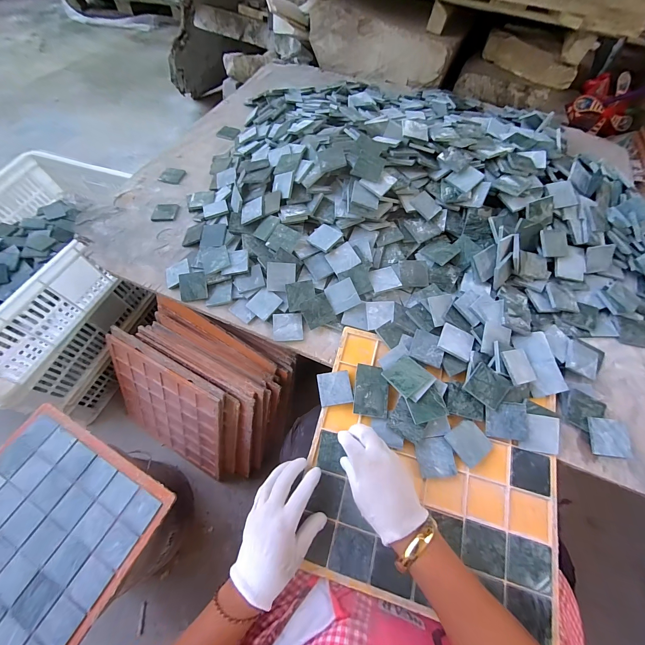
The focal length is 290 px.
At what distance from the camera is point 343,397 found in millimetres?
436

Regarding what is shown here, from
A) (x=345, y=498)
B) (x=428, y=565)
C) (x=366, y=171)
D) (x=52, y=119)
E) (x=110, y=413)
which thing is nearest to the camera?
(x=428, y=565)

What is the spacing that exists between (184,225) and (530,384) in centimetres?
69.3

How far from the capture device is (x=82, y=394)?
2.587ft

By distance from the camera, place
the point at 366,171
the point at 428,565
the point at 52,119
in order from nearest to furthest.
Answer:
the point at 428,565 → the point at 366,171 → the point at 52,119

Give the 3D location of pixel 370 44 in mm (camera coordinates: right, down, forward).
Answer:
(144, -831, 861)

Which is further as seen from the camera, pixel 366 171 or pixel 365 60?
pixel 365 60

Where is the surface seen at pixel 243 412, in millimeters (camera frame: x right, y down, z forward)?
(-177, 201, 644)

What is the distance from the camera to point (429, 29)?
819 millimetres

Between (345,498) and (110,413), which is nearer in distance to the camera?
(345,498)

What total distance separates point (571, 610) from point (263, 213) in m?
0.77

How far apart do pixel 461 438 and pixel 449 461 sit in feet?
0.12

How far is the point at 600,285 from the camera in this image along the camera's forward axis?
0.53m

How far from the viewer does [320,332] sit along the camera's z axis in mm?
496

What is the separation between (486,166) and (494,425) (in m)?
0.46

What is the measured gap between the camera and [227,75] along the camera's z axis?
3.814 feet

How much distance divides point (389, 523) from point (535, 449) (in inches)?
9.30

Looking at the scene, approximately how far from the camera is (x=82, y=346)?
29.27 inches

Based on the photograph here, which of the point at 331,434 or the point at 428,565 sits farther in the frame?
the point at 331,434

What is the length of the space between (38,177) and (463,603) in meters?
1.26

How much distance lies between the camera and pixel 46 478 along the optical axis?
19.17 inches

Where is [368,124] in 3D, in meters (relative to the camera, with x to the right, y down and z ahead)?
(0.089, -0.384, 0.559)

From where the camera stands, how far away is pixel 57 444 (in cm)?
50.8
